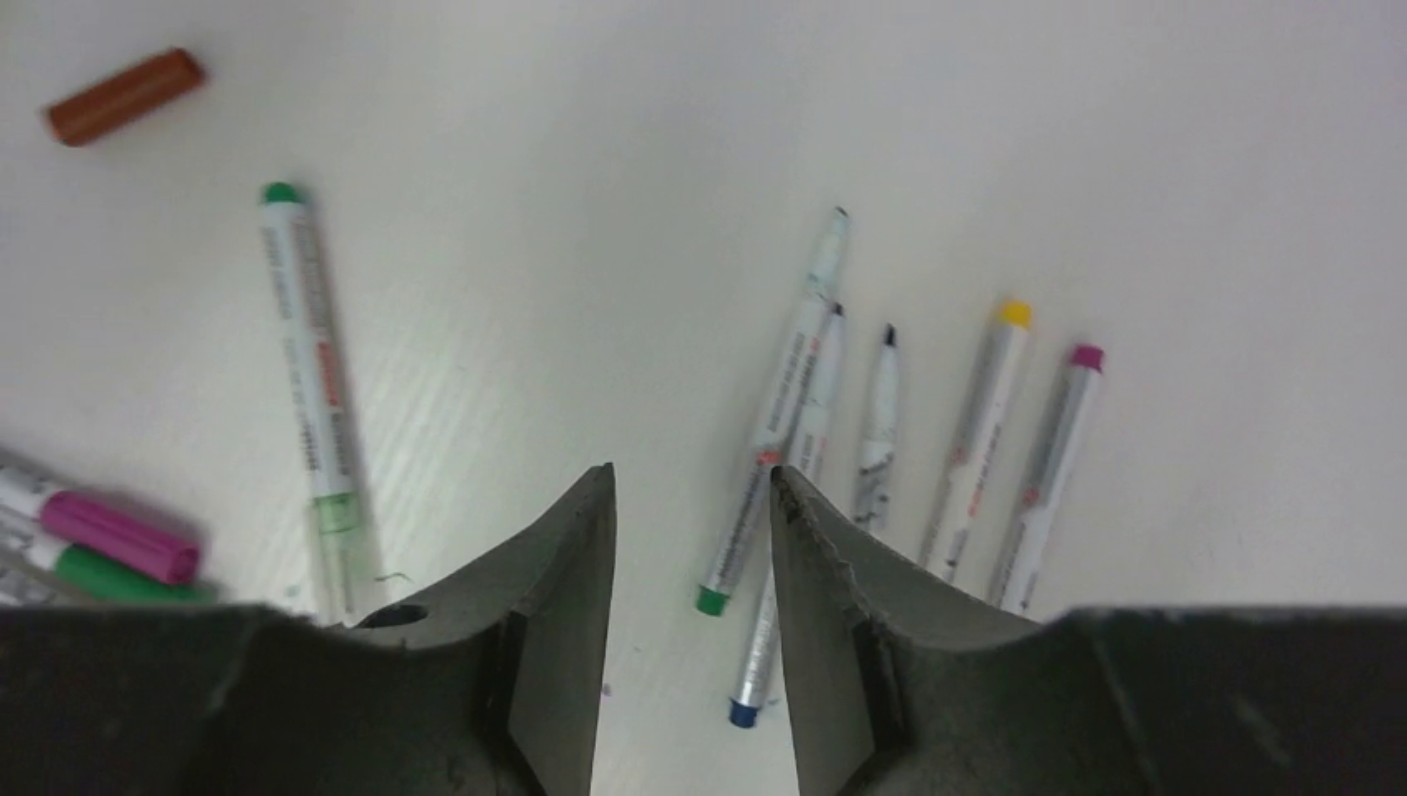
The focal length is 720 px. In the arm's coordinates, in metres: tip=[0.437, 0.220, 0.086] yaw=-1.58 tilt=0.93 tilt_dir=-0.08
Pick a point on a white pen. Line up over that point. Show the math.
White pen: at (1057, 448)
Where the gripper would land: (673, 464)
Gap right in the picture ≈ 0.120 m
Gap up in the picture ≈ 0.004 m
Picture right, in the arm's axes = (cos(yaw), sin(yaw)) = (cos(-1.58), sin(-1.58)) = (-0.009, -1.000)
Picture up, in the arm's axes = (-sin(yaw), cos(yaw)) = (1.000, -0.009)
Move = gap right × picture right + gap up × picture up = 0.120 × (-0.009, -1.000) + 0.004 × (1.000, -0.009) = (0.003, -0.120) m
New position = tip + move = (0.437, 0.220) + (0.003, -0.120) = (0.440, 0.100) m
Distance to move = √(0.003² + (-0.120)²) = 0.120 m
Already lined up (within 0.02 m)? 0.120 ≥ 0.02, so no
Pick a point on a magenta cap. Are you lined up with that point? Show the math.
Magenta cap: at (158, 554)
Where the gripper would land: (673, 464)
Gap right in the picture ≈ -0.147 m
Gap up in the picture ≈ -0.024 m
Picture right, in the arm's axes = (cos(yaw), sin(yaw)) = (cos(-1.58), sin(-1.58)) = (-0.009, -1.000)
Picture up, in the arm's axes = (-sin(yaw), cos(yaw)) = (1.000, -0.009)
Move = gap right × picture right + gap up × picture up = -0.147 × (-0.009, -1.000) + (-0.024) × (1.000, -0.009) = (-0.023, 0.147) m
New position = tip + move = (0.437, 0.220) + (-0.023, 0.147) = (0.414, 0.367) m
Distance to move = √((-0.023)² + 0.147²) = 0.149 m
Lined up (within 0.02 m)? 0.149 ≥ 0.02, so no
